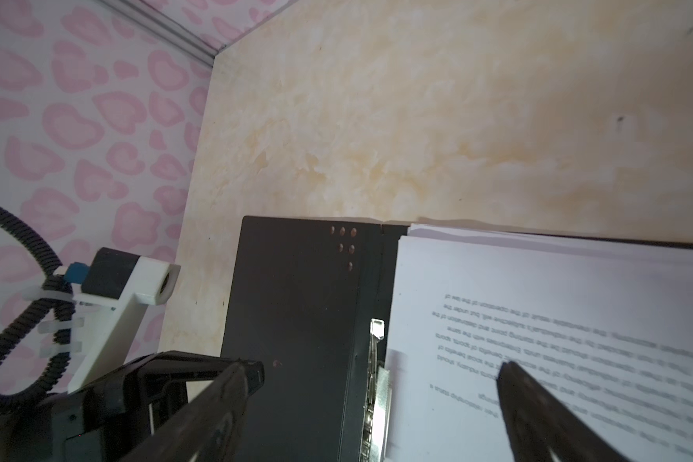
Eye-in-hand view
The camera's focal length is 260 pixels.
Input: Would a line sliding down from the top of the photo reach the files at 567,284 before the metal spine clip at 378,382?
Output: Yes.
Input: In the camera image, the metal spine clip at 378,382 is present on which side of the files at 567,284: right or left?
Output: Left.
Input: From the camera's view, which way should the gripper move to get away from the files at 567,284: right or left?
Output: Left.
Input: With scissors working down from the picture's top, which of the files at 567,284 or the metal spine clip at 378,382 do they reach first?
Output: The files.
